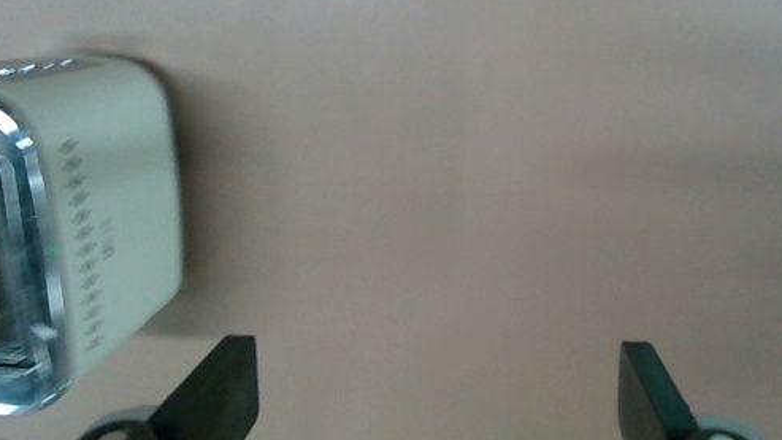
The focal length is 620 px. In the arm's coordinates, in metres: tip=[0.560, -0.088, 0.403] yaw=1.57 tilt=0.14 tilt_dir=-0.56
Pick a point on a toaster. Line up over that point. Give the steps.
Toaster: at (72, 186)
Where the gripper would land: (499, 118)
Gap right in the picture ≈ -0.303 m
Gap up in the picture ≈ -0.022 m
Picture right, in the arm's axes = (cos(yaw), sin(yaw)) = (cos(1.57), sin(1.57)) = (0.001, 1.000)
Picture up, in the arm's axes = (-sin(yaw), cos(yaw)) = (-1.000, 0.001)
Move = gap right × picture right + gap up × picture up = -0.303 × (0.001, 1.000) + (-0.022) × (-1.000, 0.001) = (0.022, -0.303) m
New position = tip + move = (0.560, -0.088) + (0.022, -0.303) = (0.582, -0.391) m
Length of the move = √(0.022² + (-0.303)²) = 0.304 m
Lined up before the move (within 0.02 m)? 0.304 ≥ 0.02, so no
